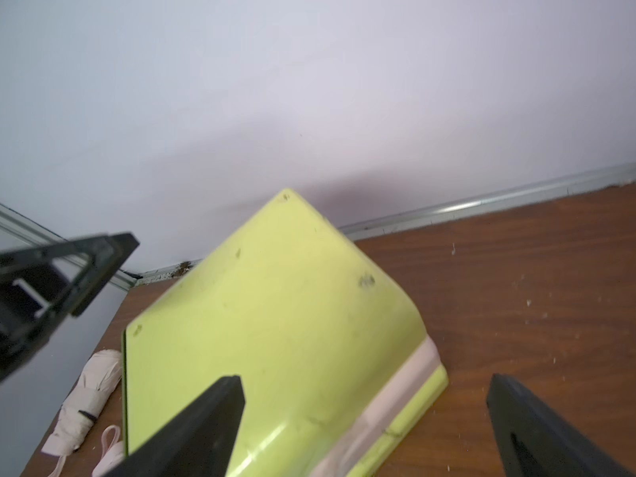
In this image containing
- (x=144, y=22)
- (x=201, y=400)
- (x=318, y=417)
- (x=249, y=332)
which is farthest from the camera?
(x=144, y=22)

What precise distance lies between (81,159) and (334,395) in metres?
0.540

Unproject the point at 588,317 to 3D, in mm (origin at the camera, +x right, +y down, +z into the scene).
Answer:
(333, 91, 288)

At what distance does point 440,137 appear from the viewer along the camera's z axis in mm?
365

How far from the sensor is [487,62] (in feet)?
0.948

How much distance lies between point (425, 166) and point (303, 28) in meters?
0.240

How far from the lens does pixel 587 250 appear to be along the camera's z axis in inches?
12.97

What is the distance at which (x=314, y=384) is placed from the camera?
0.176 metres

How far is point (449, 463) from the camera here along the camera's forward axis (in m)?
0.274

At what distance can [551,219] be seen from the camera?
0.375m

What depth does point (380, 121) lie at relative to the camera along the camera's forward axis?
1.183 feet

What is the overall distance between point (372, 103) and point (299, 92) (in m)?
0.095

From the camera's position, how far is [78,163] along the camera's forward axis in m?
0.493

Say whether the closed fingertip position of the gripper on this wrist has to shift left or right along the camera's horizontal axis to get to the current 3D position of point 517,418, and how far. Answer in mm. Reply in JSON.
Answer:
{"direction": "right", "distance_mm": 45}

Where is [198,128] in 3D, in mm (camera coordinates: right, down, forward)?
(-168, -147, 410)

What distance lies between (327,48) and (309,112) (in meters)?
0.078

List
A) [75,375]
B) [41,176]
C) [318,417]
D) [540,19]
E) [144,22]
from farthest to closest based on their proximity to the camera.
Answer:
[75,375], [41,176], [144,22], [540,19], [318,417]

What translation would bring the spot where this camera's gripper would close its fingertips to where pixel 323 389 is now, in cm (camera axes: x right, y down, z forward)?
(-0.8, 4.1, 8.1)

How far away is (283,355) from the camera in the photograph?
7.61 inches

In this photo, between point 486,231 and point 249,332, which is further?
point 486,231

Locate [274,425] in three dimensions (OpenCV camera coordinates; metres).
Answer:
(-0.026, 0.110, 0.173)

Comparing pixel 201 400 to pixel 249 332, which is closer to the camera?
pixel 201 400

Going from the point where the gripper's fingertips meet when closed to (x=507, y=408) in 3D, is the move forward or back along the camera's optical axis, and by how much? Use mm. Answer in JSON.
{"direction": "back", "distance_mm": 18}

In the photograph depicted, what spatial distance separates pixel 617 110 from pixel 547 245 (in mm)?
182

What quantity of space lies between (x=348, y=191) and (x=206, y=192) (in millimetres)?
255

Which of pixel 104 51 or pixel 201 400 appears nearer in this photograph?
pixel 201 400

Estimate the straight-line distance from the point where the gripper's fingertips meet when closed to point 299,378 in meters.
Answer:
0.097
